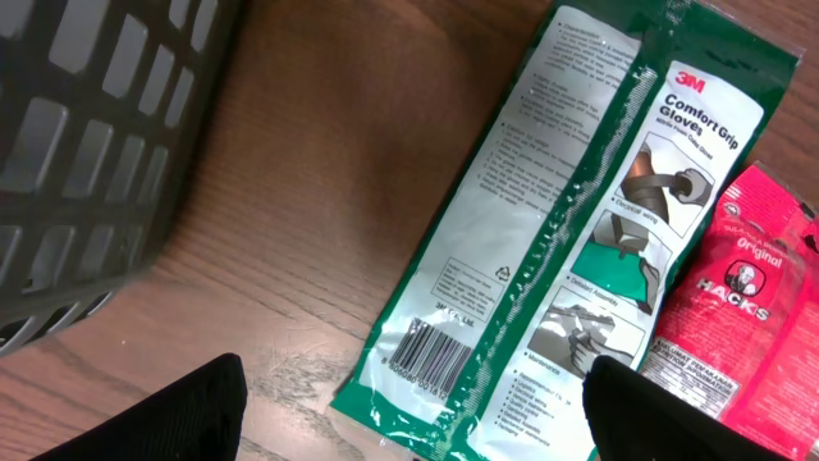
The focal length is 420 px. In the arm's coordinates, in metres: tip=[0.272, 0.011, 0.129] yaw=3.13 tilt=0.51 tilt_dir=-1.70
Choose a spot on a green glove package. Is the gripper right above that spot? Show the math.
Green glove package: at (623, 129)
Spot straight below the gripper: (390, 308)
Error right in the picture ≈ 0.122 m
Error up in the picture ≈ 0.097 m
Picture right, in the arm's axes = (cos(yaw), sin(yaw)) = (cos(3.13), sin(3.13)) = (-1.000, 0.012)
Picture up, in the arm's axes = (-sin(yaw), cos(yaw)) = (-0.012, -1.000)
Move = error right × picture right + error up × picture up = 0.122 × (-1.000, 0.012) + 0.097 × (-0.012, -1.000) = (-0.123, -0.096) m
New position = tip + move = (0.272, 0.011) + (-0.123, -0.096) = (0.149, -0.085) m
Length of the move = √((-0.123)² + (-0.096)²) = 0.156 m
Lined up (within 0.02 m)? 0.156 ≥ 0.02, so no
